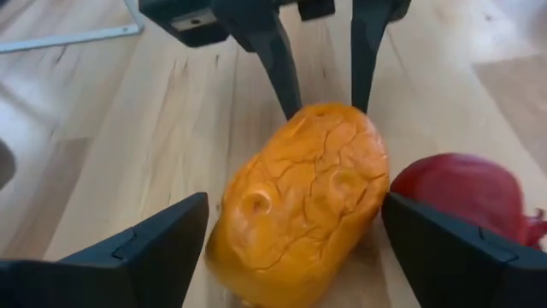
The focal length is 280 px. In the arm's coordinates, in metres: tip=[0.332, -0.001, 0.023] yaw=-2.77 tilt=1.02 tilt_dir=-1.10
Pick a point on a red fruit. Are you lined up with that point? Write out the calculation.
Red fruit: at (460, 183)
Spot straight below the gripper: (300, 205)
Offset right in the picture: about 0.057 m
Offset up in the picture: about 0.001 m
Picture right, in the arm's axes = (cos(yaw), sin(yaw)) = (cos(-2.77), sin(-2.77)) = (-0.932, -0.363)
Picture up, in the arm's axes = (-sin(yaw), cos(yaw)) = (0.363, -0.932)
Move = offset right * picture right + offset up * picture up = 0.057 * (-0.932, -0.363) + 0.001 * (0.363, -0.932) = (-0.053, -0.022) m
Goal = tip + move = (0.332, -0.001) + (-0.053, -0.022) = (0.279, -0.023) m
Length of the move = sqrt((-0.053)^2 + (-0.022)^2) = 0.057 m
Lined up (within 0.02 m)? 0.057 >= 0.02, so no
